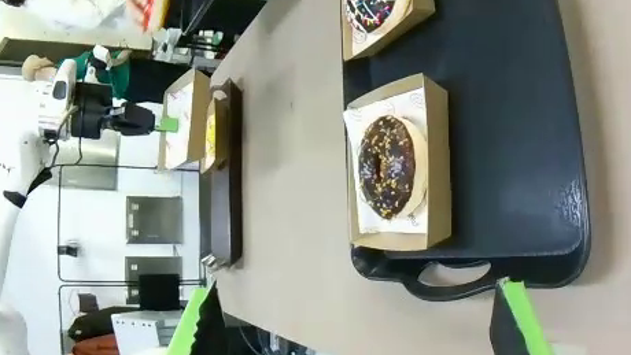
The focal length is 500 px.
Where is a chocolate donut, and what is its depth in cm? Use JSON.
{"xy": [393, 154], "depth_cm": 43.8}
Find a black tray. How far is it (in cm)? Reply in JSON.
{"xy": [493, 47], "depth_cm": 37.7}
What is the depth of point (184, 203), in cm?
470.0
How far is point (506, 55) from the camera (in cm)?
36.4
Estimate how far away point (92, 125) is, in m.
0.718
